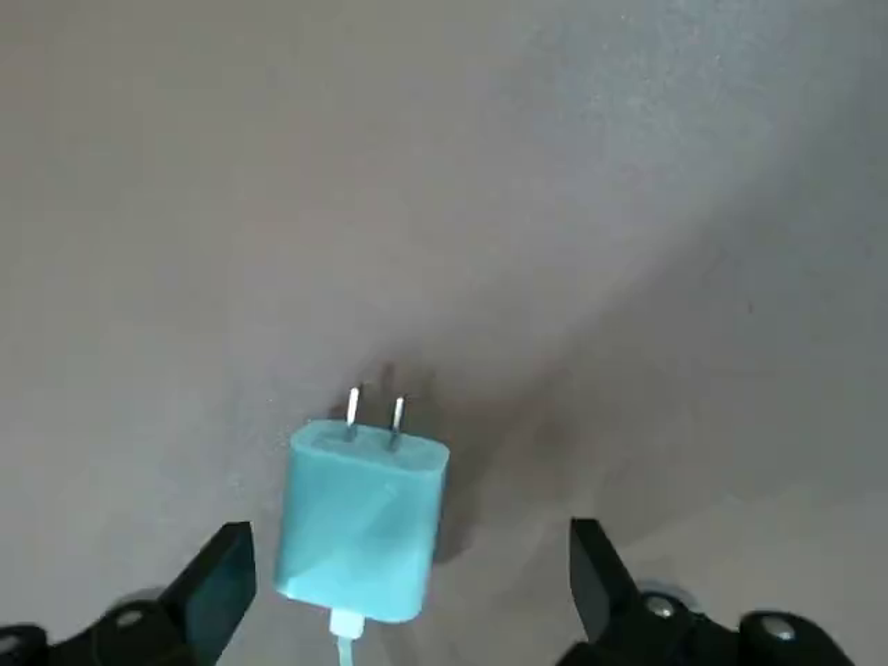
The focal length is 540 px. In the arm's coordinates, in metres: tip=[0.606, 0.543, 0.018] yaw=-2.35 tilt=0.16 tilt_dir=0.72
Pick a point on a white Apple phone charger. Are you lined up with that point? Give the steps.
White Apple phone charger: at (364, 521)
Where the gripper would land: (416, 523)
Offset right in the picture ≈ -0.009 m
Offset up in the picture ≈ 0.009 m
Picture right, in the arm's axes = (cos(yaw), sin(yaw)) = (cos(-2.35), sin(-2.35)) = (-0.703, -0.711)
Picture up, in the arm's axes = (-sin(yaw), cos(yaw)) = (0.711, -0.703)
Move = offset right × picture right + offset up × picture up = -0.009 × (-0.703, -0.711) + 0.009 × (0.711, -0.703) = (0.013, 0.000) m
New position = tip + move = (0.606, 0.543) + (0.013, 0.000) = (0.619, 0.543) m
Distance to move = √(0.013² + 0.000²) = 0.013 m
Lined up (within 0.02 m)? 0.013 < 0.02, so yes
